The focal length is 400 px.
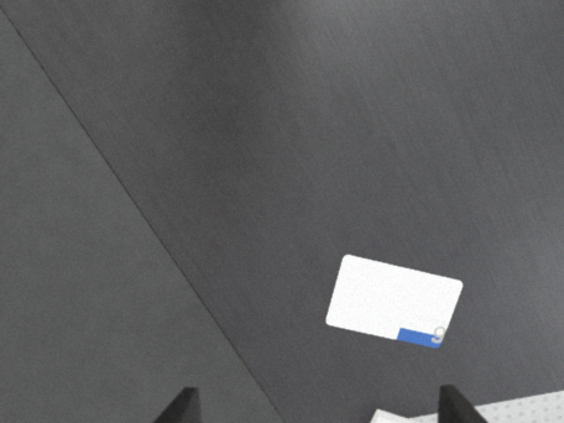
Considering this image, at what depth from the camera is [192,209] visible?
0.887ft

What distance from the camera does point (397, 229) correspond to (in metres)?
0.261

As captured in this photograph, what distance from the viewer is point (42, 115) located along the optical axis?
107.5 centimetres

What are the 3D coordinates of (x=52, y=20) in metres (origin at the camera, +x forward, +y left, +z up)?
(0.251, 0.134, 0.112)

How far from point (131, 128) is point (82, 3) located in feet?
0.241

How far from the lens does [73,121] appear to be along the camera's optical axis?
42.21 inches

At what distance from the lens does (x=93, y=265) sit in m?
1.160

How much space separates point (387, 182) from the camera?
25.5 cm

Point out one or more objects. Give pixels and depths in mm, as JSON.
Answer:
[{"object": "card", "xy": [392, 302], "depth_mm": 272}]

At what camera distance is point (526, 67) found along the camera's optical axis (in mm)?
232

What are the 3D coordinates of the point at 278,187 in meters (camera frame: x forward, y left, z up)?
(0.262, 0.001, 0.016)

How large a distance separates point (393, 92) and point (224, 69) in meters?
0.104

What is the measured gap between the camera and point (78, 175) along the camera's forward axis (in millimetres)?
1103

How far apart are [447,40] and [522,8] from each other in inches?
1.82
